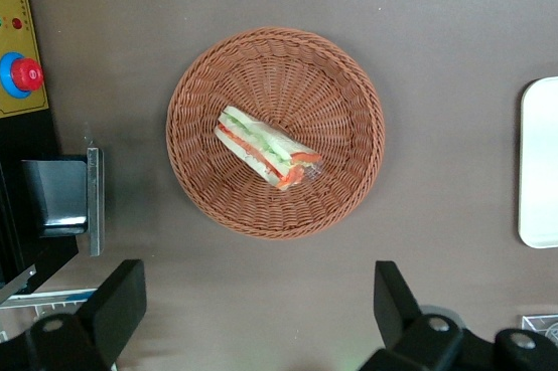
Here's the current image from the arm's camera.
> How close are the fingertips to the round reddish-brown wicker basket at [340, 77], distance-wise?
[A] 15.4 inches [B] 30.5 inches
[A] 15.4 inches
> Tell the distance of the fingers tips to the sandwich.
[A] 26.7 inches [B] 12.7 inches [C] 117.5 inches [D] 56.0 inches
[B] 12.7 inches
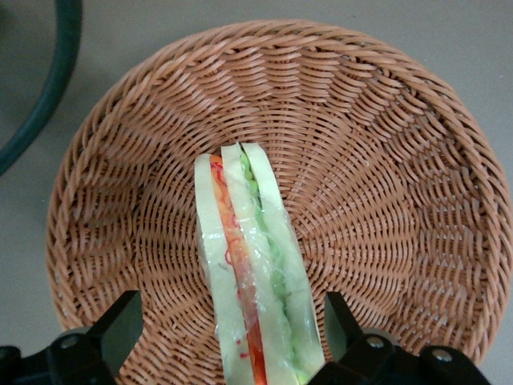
> How close are the fingertips to the sandwich at [252, 289], distance-wise, in inches?
0.7 inches
> Tell the distance of the fingers tips to the wicker basket at [384, 160].
[A] 2.6 inches [B] 5.8 inches
[B] 5.8 inches
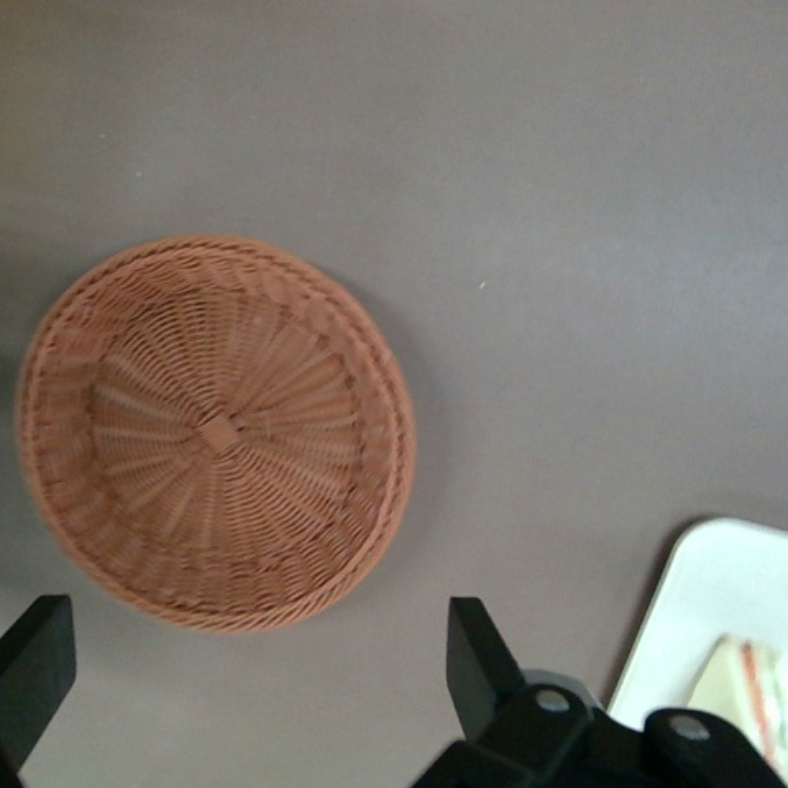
> How close are the fingertips to the basket at [215, 434], distance-wise?
[A] 5.7 inches [B] 13.2 inches [C] 3.8 inches [D] 8.7 inches
[B] 13.2 inches
